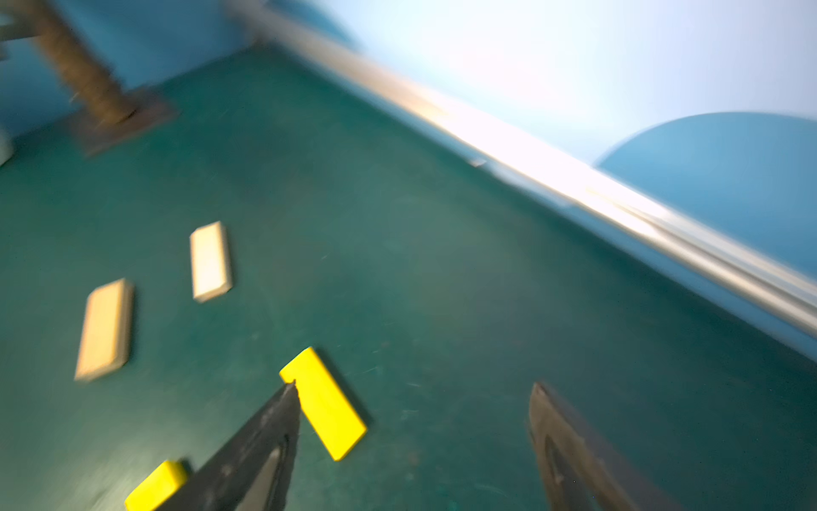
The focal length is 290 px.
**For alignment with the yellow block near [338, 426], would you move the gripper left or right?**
left

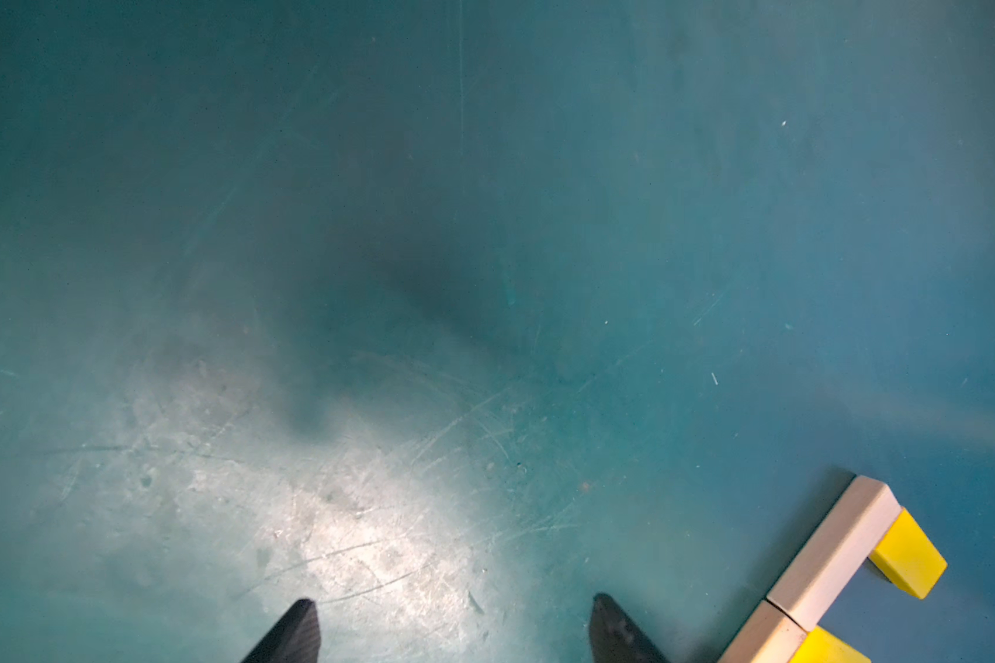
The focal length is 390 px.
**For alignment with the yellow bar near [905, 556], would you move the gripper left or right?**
right

